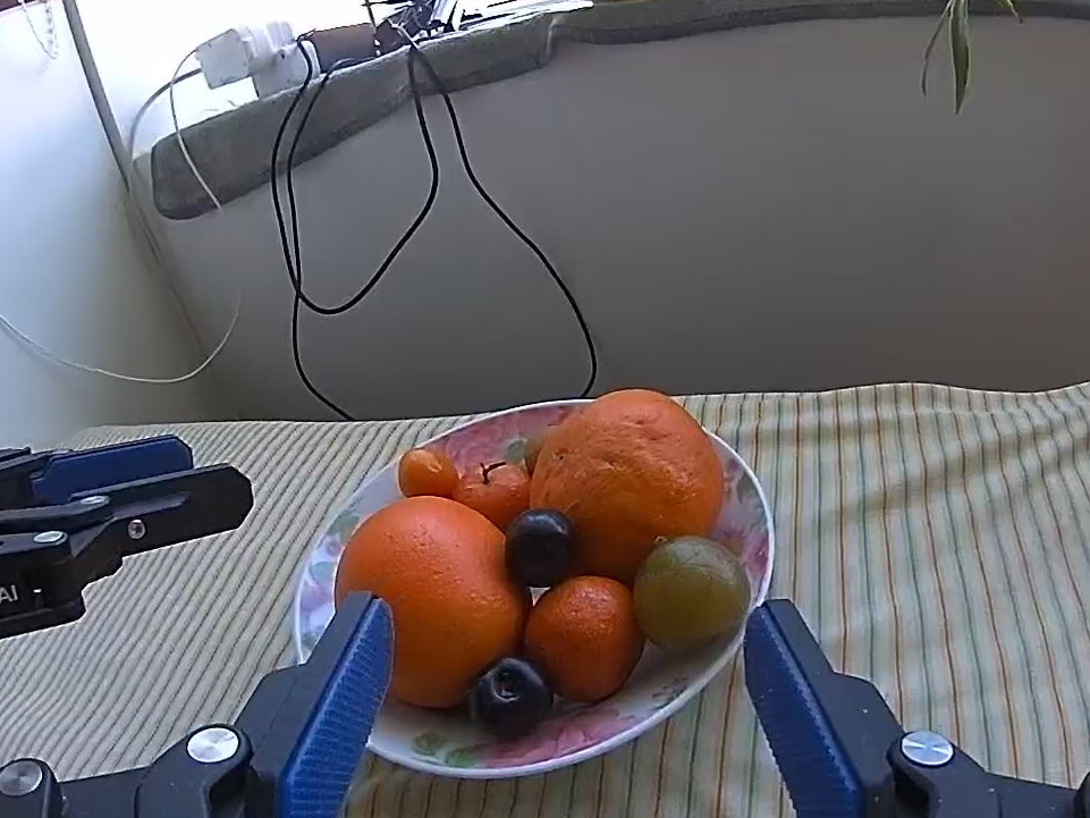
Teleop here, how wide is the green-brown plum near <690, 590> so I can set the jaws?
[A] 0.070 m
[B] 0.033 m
B

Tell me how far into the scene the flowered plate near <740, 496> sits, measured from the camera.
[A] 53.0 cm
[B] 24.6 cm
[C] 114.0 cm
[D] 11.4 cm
B

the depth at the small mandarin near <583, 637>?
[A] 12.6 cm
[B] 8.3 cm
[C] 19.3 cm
C

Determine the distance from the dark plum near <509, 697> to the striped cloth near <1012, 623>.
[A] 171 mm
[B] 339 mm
A

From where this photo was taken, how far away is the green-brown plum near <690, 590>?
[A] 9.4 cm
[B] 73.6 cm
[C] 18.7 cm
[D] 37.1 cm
C

